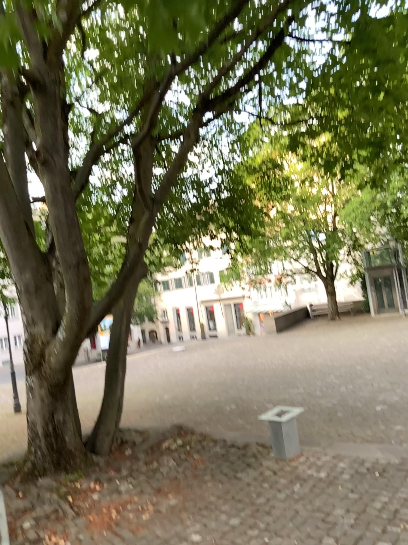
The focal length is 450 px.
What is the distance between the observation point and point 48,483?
13.7 feet

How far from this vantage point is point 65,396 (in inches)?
178

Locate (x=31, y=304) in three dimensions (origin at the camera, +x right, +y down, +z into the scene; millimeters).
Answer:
(-1641, 318, 4301)

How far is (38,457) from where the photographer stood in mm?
4445

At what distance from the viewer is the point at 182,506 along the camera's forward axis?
11.7ft

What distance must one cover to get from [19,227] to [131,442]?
2546 mm

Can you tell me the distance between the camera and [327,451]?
420cm

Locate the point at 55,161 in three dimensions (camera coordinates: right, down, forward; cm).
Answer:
(-117, -85, 355)

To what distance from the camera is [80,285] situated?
3.86m

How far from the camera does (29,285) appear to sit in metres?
4.26

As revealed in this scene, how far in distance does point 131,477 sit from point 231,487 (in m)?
1.02

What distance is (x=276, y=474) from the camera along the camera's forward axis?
385 centimetres

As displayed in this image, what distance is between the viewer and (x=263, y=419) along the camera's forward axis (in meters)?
4.32

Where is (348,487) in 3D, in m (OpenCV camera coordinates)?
(1.09, 1.64, 3.44)

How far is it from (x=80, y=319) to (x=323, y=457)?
8.18 ft
